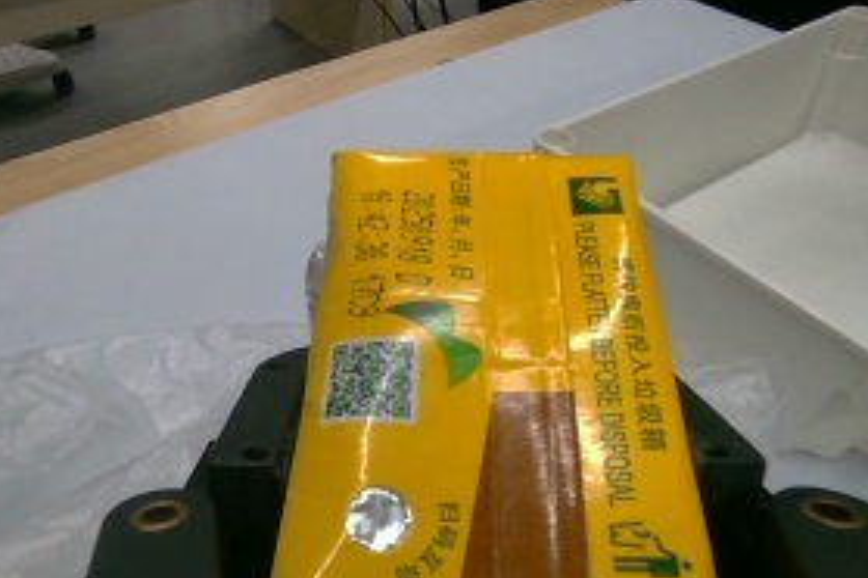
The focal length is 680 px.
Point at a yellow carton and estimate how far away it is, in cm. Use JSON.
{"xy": [493, 529], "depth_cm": 7.0}
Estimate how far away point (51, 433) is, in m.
0.275
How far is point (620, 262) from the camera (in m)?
0.088
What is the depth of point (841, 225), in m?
0.404
